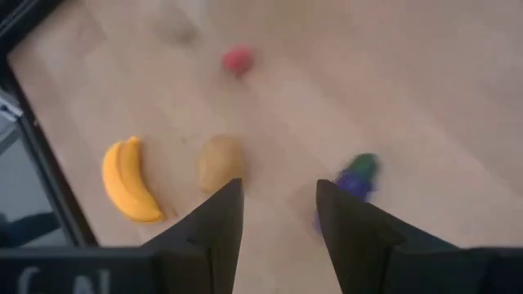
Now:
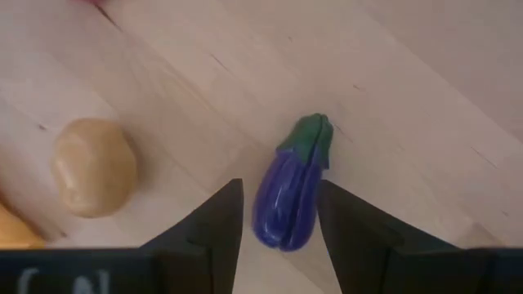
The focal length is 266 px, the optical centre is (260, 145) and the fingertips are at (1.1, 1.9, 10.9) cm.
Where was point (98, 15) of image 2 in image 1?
[238, 83]
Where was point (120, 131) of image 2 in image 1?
[239, 147]
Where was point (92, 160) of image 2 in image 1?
[222, 160]
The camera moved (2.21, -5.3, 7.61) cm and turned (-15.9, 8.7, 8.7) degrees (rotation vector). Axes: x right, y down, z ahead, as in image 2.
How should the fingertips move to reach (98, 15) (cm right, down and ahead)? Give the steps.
Same point in image 1: (238, 83)
Lens distortion: small
Corrected for the turn = (238, 83) rotated by (15.9, -8.7, -8.7) degrees = (175, 3)
Parallax in x = 175 − 98 = 77 px
Pixels from centre = 175 − 260 = -85 px
Depth = (focal length × move right − pixels from centre × move ahead) / parallax = (266 × 2.21 − (-85) × 7.61) / 77 = (587.86 − (-646.85)) / 77 = 1234.71 / 77 = 16.0 cm
Right of the camera ≈ -9.9 cm
Down from the camera ≈ -8.0 cm
Offset = (right, down, depth) − fingertips = (-9.9, -8.0, 16.0) − (1.1, 1.9, 10.9) = (-11.0, -9.9, 5.1) cm
Would the fingertips close on that exact spot? no
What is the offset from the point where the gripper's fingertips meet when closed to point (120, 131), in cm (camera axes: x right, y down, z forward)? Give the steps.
Same point in image 1: (239, 147)
Lens distortion: small
Corrected for the turn = (239, 147) rotated by (15.9, -8.7, -8.7) degrees = (191, 77)
Parallax in x = 191 − 120 = 71 px
Pixels from centre = 191 − 260 = -69 px
Depth = (focal length × move right − pixels from centre × move ahead) / parallax = (266 × 2.21 − (-69) × 7.61) / 71 = (587.86 − (-525.09)) / 71 = 1112.95 / 71 = 15.7 cm
Right of the camera = (x − centre x) × depth / focal length = (120 − 260) × 15.7 / 266 = -8.3 cm
Down from the camera = (y − centre y) × depth / focal length = (131 − 145) × 15.7 / 266 = -0.8 cm
Offset = (right, down, depth) − fingertips = (-8.3, -0.8, 15.7) − (1.1, 1.9, 10.9) = (-9.4, -2.7, 4.8) cm
Would the fingertips close on that exact spot? no
